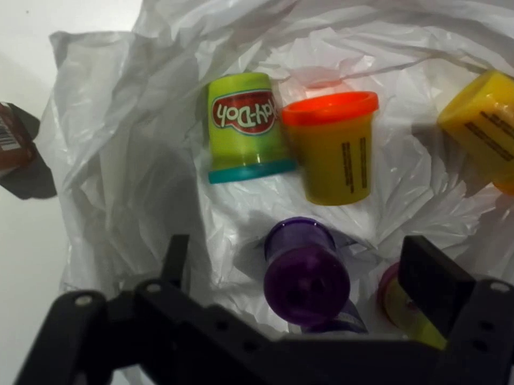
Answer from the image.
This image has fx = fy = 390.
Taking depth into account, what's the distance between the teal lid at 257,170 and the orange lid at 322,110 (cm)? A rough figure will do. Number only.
4
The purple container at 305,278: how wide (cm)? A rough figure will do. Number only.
4
